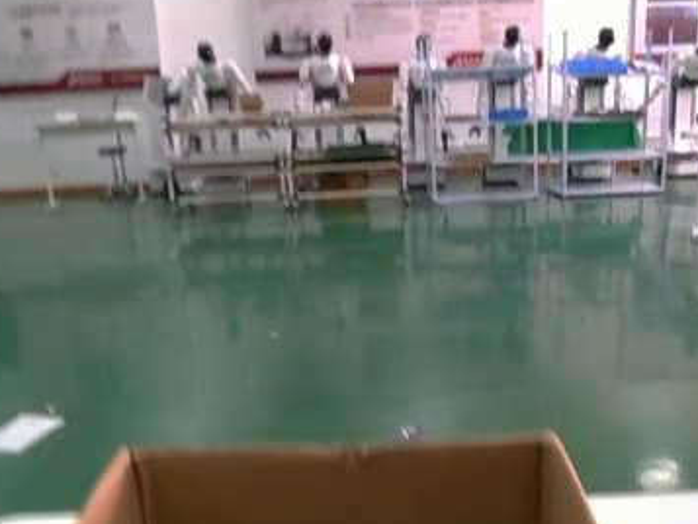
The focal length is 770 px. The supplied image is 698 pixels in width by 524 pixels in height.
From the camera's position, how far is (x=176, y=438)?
2.664 meters

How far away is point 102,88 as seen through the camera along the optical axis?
697.2 cm

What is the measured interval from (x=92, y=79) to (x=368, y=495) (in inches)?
280.56

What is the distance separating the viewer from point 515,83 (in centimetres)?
658.9

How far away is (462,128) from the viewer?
6.675 metres

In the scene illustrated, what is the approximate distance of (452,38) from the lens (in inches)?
270.75

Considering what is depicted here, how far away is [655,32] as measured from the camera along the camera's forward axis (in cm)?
680.6

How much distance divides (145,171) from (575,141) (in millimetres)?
3819

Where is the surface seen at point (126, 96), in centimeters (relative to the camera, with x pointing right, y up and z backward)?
(-197.7, 146.2, -698.4)

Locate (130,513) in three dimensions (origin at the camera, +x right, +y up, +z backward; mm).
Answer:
(-123, -142, -426)

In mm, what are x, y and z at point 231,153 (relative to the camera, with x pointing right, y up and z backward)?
(-1018, 939, -6814)

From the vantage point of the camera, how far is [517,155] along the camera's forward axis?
6606 mm

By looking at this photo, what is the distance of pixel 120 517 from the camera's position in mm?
410

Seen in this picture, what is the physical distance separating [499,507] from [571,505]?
6.9cm

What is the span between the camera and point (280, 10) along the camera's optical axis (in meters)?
6.826
